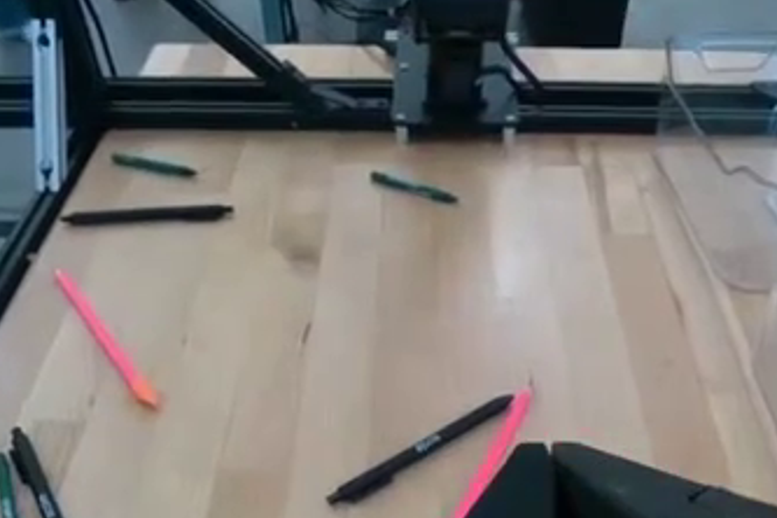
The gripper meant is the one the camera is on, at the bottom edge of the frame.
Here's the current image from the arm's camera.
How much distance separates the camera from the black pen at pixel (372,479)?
474 mm, roughly.
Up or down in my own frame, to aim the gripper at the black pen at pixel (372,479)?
It's down.
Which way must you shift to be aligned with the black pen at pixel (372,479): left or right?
The answer is left.
